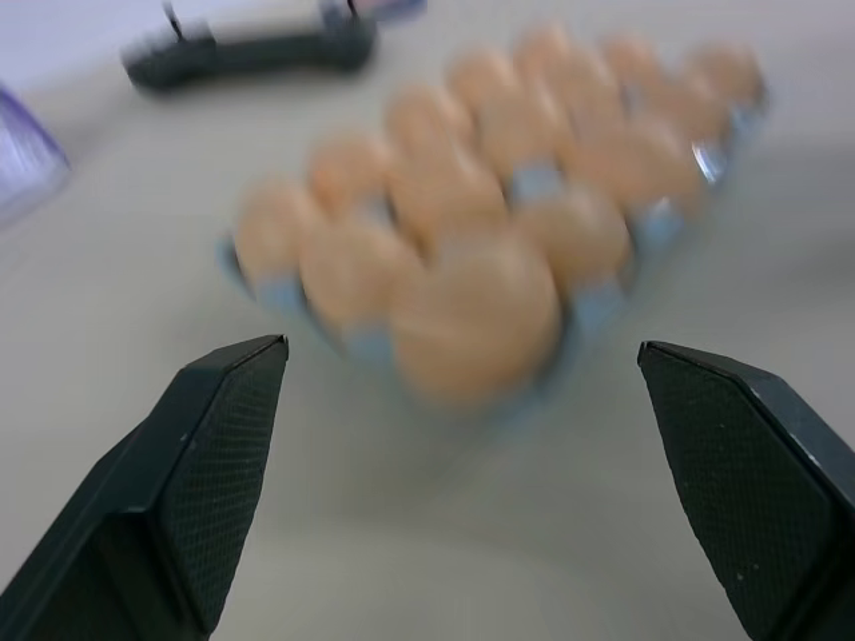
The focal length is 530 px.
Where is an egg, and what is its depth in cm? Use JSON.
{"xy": [354, 263], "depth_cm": 16.7}
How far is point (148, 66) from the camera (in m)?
0.44
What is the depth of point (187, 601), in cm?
6.2
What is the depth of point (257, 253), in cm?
20.0
